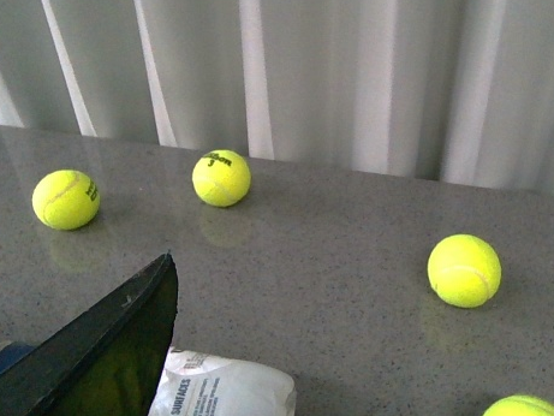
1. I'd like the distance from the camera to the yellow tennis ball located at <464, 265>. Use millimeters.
Close to 430 mm.
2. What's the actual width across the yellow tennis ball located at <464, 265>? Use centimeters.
Probably around 6.5 cm.
